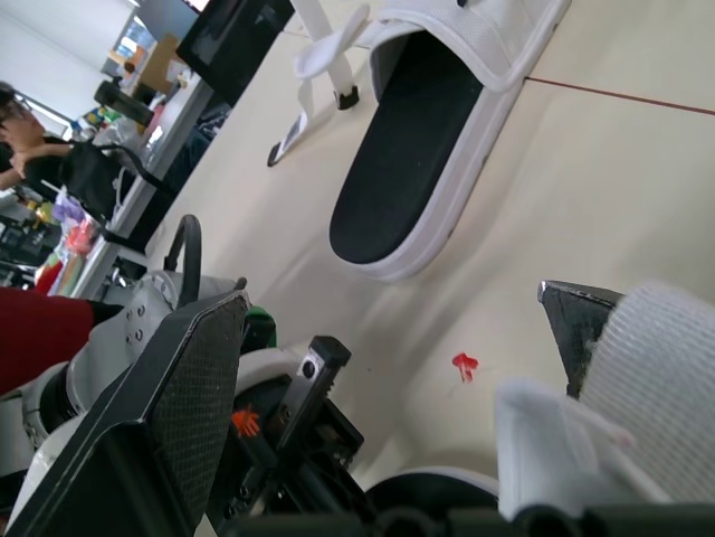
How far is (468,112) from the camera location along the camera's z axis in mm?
214

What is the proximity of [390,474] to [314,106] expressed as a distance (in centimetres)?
33.4

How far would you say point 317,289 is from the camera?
281 millimetres

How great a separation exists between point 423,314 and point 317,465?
0.279ft

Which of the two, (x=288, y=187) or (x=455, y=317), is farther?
(x=288, y=187)

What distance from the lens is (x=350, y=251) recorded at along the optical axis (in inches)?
9.25

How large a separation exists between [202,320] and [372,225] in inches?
6.28

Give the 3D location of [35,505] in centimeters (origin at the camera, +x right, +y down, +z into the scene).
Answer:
(-3.9, 2.8, 5.2)

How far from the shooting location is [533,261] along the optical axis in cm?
17.8

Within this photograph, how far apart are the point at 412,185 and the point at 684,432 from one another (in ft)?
0.558

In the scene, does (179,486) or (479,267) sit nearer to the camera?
(179,486)

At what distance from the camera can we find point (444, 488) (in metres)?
0.152

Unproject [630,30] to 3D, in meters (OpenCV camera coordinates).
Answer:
(0.117, -0.106, 0.190)

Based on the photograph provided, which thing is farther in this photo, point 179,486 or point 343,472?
point 343,472

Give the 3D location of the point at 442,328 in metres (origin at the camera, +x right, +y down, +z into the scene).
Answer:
(0.036, 0.025, 0.197)

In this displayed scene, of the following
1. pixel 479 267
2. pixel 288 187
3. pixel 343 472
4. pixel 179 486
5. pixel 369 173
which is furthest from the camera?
pixel 288 187

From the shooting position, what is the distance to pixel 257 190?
42.5 cm

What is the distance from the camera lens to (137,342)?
0.207m

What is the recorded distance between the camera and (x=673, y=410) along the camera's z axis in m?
0.066

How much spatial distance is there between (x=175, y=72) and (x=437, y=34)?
1449 mm

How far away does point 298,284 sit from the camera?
30.0 cm

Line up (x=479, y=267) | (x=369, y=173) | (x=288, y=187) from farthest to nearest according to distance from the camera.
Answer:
(x=288, y=187) > (x=369, y=173) > (x=479, y=267)

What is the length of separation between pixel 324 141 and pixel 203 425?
31.6 cm
